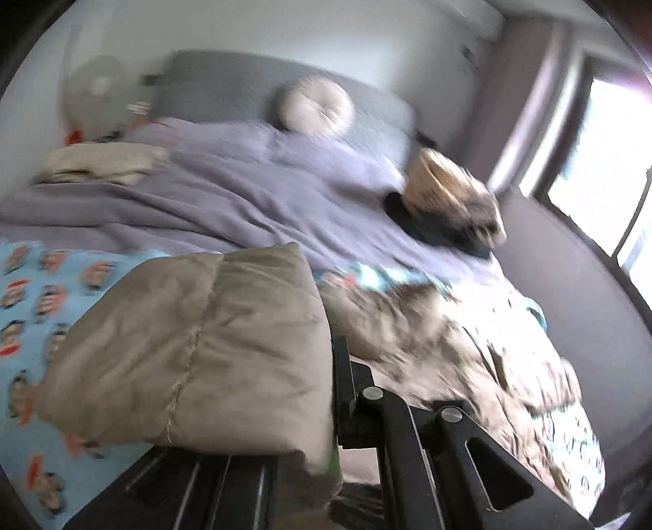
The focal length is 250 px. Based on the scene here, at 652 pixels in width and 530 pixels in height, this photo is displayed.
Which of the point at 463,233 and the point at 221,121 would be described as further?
the point at 221,121

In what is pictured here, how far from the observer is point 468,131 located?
134.4cm

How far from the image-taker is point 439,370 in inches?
13.10

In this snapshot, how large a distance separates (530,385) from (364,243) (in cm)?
49.4

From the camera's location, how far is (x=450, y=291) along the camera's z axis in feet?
1.69

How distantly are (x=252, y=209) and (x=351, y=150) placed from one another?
887 millimetres

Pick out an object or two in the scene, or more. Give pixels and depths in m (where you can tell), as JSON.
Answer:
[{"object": "rumpled lavender duvet", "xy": [228, 196], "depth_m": 0.535}, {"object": "round cream cushion", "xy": [314, 106], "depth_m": 1.044}, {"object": "grey padded headboard", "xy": [228, 90], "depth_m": 0.977}, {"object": "folded cream cloth", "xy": [102, 165]}, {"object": "bright window", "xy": [603, 171]}]

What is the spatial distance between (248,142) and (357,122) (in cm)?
65.2

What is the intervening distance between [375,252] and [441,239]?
277 mm

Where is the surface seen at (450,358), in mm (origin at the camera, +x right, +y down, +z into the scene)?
(194, 125, 350)

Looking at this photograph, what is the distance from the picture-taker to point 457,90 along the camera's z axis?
47.49 inches

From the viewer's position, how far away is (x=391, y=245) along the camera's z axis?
0.60 metres

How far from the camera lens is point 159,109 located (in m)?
0.92

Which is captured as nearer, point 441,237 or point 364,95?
point 441,237

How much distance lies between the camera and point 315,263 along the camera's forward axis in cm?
45.7

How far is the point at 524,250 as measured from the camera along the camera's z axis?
1.04 metres

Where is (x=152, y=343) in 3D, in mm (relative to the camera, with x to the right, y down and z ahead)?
(-66, 24, 76)

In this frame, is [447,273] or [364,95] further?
[364,95]
